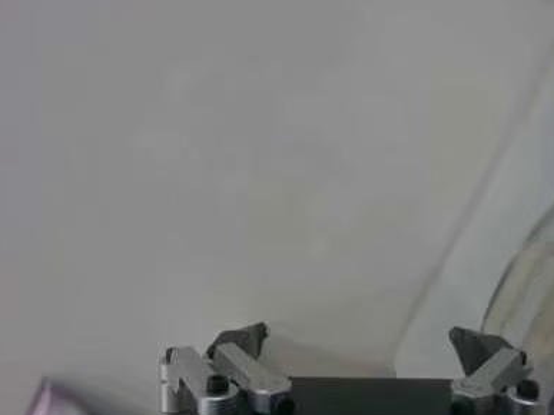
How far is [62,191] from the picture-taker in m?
0.691

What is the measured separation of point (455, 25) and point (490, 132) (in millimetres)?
146

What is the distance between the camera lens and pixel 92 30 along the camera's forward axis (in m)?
0.648

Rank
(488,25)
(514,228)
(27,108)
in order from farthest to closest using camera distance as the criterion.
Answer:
(27,108) > (488,25) > (514,228)

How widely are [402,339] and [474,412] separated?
54.8 centimetres

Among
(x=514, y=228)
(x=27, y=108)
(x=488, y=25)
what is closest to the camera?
(x=514, y=228)

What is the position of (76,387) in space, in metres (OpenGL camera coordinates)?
(-0.297, -0.269, -0.742)

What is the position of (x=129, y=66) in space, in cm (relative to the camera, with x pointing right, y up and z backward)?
(-18.9, 18.3, -64.9)

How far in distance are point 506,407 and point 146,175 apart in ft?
1.951

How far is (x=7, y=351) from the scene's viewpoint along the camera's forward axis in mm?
745

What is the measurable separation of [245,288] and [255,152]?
193 millimetres

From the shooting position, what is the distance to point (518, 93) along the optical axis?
58.5 cm

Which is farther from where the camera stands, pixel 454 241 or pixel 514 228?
pixel 454 241

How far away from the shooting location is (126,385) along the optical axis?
0.732 metres

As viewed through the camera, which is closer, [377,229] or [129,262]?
[377,229]

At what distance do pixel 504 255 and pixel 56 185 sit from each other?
23.17 inches

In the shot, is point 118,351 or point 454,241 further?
point 118,351

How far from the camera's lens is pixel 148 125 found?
66.0 cm

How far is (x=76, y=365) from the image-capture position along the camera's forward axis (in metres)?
0.736

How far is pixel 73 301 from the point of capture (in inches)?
28.30

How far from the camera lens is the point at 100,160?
0.677m

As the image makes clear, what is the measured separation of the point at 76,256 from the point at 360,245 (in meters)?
0.401

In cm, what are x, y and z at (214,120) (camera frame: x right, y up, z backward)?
(-8.1, 11.5, -64.7)
